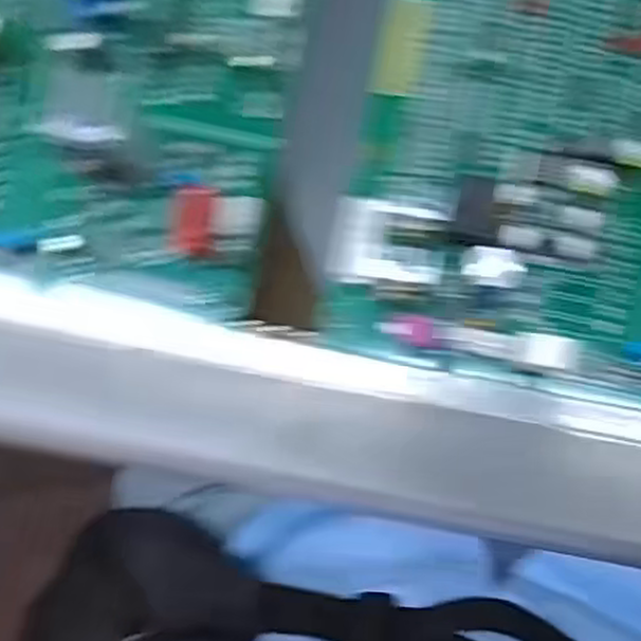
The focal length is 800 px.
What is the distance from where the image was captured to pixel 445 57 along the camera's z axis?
270 mm

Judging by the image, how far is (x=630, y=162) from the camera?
0.23m

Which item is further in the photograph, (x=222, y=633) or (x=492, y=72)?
(x=222, y=633)

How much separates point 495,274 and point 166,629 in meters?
0.23

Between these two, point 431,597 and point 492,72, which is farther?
point 431,597

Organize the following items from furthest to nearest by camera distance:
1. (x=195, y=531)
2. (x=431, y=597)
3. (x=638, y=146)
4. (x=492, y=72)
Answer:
(x=195, y=531) > (x=431, y=597) > (x=492, y=72) > (x=638, y=146)

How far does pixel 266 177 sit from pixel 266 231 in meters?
0.02

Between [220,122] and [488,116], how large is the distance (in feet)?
0.29

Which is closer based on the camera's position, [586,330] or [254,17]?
[586,330]

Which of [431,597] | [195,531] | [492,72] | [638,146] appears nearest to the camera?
[638,146]

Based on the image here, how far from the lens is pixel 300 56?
0.28 meters

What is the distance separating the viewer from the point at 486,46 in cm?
26.9

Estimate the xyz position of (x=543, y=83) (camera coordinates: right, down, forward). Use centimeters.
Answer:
(7.4, -7.8, 26.5)

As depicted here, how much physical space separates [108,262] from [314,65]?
0.310 ft

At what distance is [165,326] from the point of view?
0.871 feet

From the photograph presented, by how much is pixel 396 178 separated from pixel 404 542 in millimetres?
183

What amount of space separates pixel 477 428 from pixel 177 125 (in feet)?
0.69

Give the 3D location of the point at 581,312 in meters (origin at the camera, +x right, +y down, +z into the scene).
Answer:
(0.085, -0.003, 0.253)

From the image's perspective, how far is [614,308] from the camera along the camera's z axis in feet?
0.82

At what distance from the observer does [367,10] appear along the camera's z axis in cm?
27.5

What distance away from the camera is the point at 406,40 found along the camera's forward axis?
27.2 cm

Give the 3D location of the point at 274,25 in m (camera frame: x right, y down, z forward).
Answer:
(-0.014, -0.097, 0.278)

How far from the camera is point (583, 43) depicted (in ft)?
0.87
